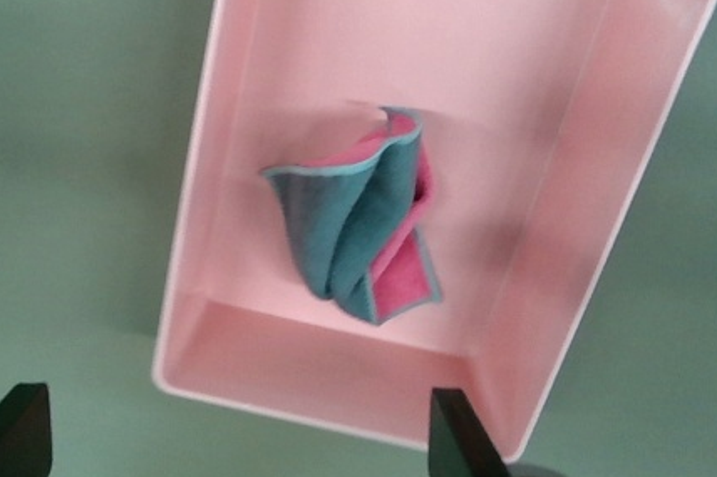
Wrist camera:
(1) The cloth at pixel (x=359, y=220) sits on which side of the fingers, left or right?
Solution: Right
(2) The bin at pixel (x=620, y=123) sits on which side of the fingers, left or right?
Solution: Right
(3) What is the forward (approach-axis) distance from the jaw tips to the bin at pixel (x=620, y=123)?
Solution: About 217 millimetres
(4) Give the along-axis distance from the fingertip plane to the cloth at pixel (x=359, y=220).
Solution: About 245 millimetres
